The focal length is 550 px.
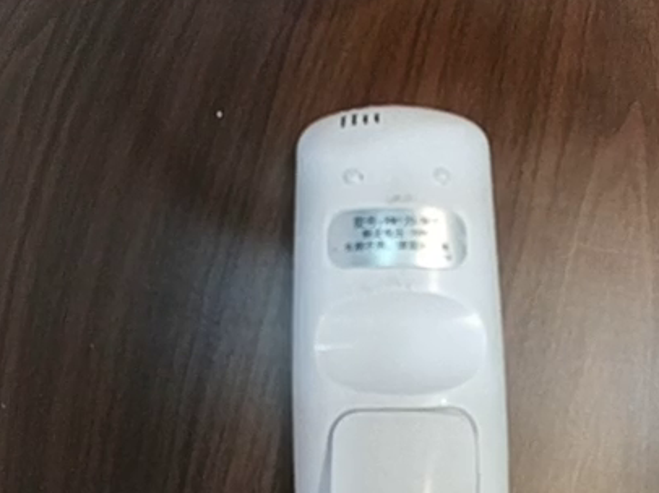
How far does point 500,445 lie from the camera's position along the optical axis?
0.100 meters

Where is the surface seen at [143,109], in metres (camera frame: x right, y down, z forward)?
(-0.053, -0.040, 0.148)

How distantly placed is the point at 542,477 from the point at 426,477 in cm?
3.9

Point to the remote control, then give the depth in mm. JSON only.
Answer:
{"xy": [390, 372], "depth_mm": 99}

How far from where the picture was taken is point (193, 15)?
156 mm

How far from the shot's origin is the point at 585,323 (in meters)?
0.119

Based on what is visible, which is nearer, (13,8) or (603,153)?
(603,153)

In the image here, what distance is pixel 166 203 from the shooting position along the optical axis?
0.456 ft

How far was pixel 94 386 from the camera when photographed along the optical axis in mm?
128

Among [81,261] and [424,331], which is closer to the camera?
[424,331]

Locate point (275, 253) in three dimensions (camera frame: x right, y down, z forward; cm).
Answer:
(-1.3, 0.2, 13.2)

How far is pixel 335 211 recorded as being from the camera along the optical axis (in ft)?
0.365

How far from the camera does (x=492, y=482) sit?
0.312ft

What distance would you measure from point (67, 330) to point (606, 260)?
0.456 ft

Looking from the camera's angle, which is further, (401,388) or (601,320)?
(601,320)

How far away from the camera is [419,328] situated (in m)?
0.101

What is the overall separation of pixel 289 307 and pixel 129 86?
3.28 inches
